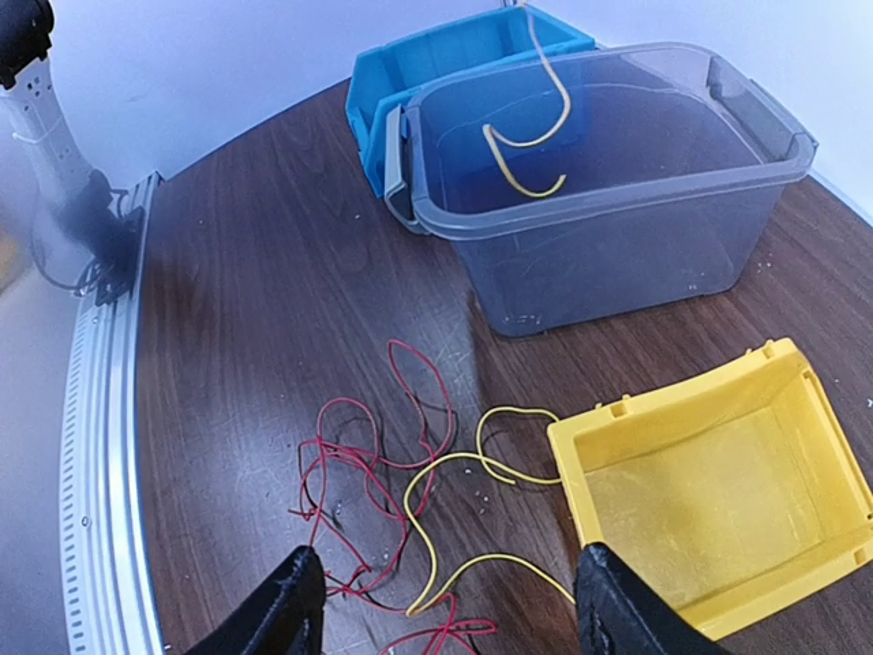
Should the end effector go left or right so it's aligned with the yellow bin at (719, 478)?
I'd say right.
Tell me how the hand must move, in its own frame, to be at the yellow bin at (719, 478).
Move the gripper 16.5cm to the right, 9.3cm down and 11.7cm forward.
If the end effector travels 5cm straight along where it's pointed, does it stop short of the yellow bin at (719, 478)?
Yep
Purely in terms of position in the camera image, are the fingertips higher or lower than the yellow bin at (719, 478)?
In the camera image, the fingertips appear lower than the yellow bin at (719, 478).
